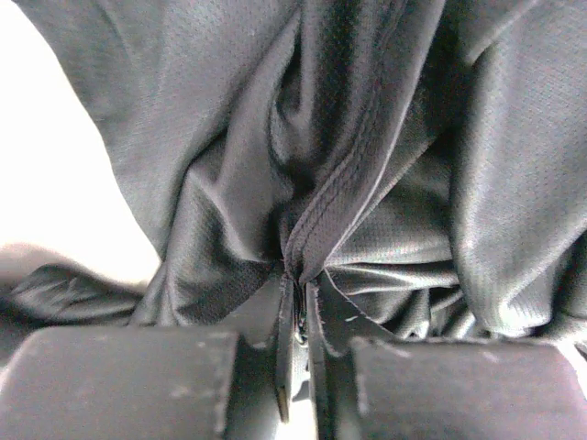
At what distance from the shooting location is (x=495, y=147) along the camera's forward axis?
96 mm

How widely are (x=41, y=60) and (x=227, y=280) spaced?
88 mm

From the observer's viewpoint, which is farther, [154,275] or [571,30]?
[154,275]

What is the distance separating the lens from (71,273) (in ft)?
0.441

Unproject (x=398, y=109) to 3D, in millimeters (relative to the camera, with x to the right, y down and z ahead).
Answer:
(26, -29, 93)

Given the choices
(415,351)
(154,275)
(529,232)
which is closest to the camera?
(415,351)

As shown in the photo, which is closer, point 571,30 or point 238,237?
point 571,30

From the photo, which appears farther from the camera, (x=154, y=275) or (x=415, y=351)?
(x=154, y=275)

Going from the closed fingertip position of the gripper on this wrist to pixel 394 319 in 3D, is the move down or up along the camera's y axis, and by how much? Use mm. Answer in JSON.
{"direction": "down", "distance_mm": 24}

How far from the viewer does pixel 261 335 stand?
73 mm

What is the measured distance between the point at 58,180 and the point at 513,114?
13.1 centimetres

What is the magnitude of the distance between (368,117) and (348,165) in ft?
0.049

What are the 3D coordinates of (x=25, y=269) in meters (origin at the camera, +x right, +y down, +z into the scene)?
(-0.101, 0.018, 0.130)

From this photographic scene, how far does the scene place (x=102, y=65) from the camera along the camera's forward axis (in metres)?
0.091

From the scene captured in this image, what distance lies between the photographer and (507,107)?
0.091 metres

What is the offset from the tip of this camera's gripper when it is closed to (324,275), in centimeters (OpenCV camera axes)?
(0.8, -0.1, -2.9)

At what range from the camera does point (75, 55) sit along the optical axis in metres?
0.087

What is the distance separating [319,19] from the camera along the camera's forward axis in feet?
0.290

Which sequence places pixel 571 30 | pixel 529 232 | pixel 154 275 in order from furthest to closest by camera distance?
pixel 154 275
pixel 529 232
pixel 571 30

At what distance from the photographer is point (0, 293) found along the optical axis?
0.426 ft

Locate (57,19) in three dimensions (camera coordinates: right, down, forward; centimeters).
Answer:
(-5.5, -4.6, 8.1)

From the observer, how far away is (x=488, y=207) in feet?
0.343

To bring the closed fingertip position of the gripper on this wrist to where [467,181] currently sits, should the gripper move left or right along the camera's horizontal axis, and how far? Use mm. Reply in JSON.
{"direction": "right", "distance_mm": 47}

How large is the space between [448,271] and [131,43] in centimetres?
12.8

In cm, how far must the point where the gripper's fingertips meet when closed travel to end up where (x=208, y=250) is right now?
4.0

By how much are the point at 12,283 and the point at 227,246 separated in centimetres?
8.4

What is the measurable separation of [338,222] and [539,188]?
0.058 meters
